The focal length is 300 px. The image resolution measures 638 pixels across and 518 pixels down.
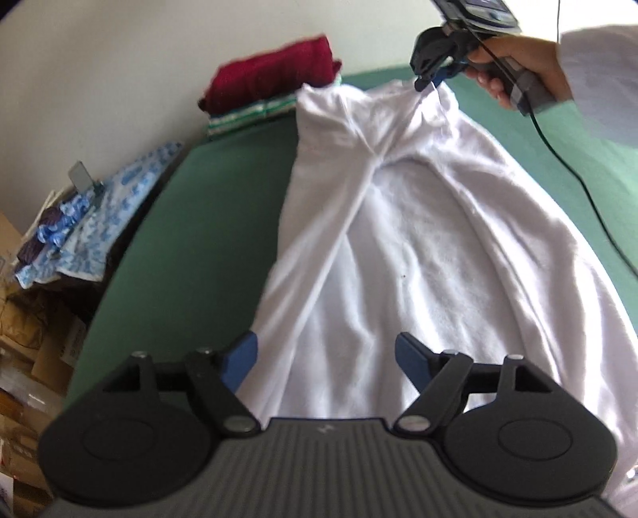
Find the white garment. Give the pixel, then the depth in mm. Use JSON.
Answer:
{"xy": [419, 247], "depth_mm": 216}

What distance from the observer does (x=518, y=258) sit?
0.606 feet

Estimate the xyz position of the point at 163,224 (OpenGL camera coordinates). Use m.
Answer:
(-0.220, 0.052, -0.349)

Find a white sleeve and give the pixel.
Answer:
(598, 76)

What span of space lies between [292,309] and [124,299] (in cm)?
21.2

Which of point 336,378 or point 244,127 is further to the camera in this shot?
point 244,127

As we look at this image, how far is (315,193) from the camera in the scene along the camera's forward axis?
278mm

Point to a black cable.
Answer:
(577, 174)

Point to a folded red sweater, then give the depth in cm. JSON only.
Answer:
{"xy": [275, 76], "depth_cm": 43.5}

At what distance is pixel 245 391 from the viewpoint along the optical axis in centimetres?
16.9

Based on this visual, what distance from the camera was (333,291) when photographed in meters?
0.201

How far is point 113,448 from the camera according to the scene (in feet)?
0.133

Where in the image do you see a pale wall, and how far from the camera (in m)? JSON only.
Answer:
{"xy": [140, 60], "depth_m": 0.517}

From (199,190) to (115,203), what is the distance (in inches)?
12.57

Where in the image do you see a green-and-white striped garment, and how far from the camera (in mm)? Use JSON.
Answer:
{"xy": [247, 116], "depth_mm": 485}

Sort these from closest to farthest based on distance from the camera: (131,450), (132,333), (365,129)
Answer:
(131,450)
(132,333)
(365,129)

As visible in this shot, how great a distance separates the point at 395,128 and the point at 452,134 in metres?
0.070

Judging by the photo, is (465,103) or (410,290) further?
(465,103)

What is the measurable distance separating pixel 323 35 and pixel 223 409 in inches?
25.07

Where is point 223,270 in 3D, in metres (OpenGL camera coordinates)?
(-0.095, -0.007, -0.257)

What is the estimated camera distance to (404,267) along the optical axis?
202 millimetres

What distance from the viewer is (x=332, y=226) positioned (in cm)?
23.9

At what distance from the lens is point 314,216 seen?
0.251 m
